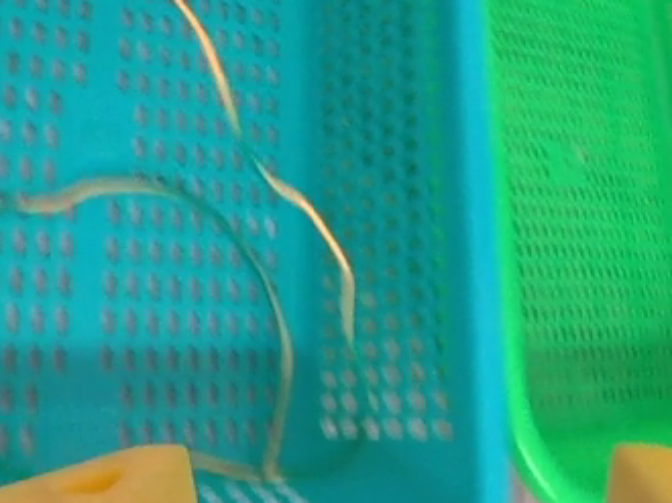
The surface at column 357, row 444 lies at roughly 33.9 centimeters from the camera.
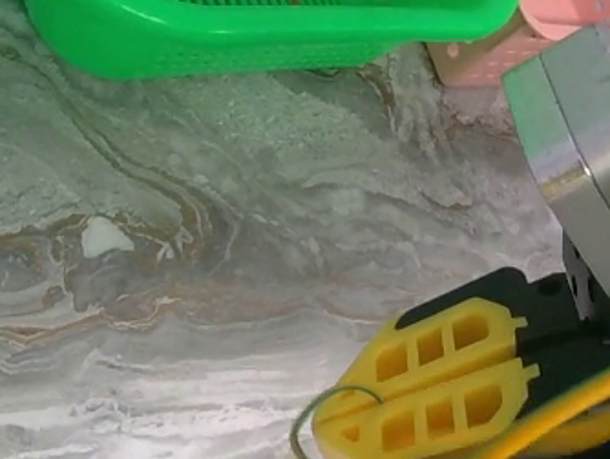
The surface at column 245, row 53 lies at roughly 33.1 centimeters from the camera.
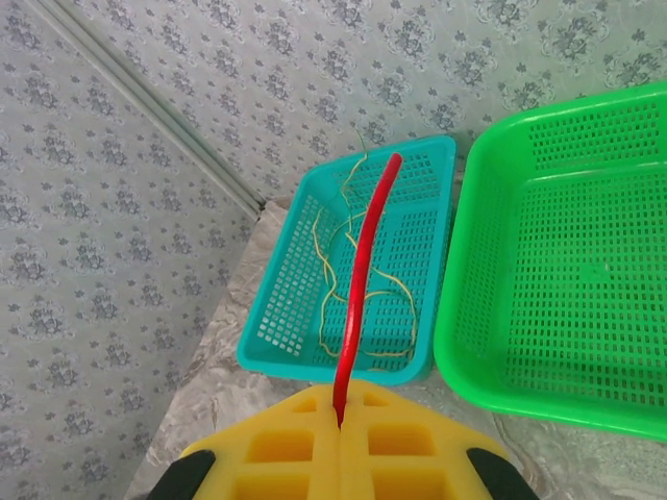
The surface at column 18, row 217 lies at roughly 58.7 centimeters from the camera.
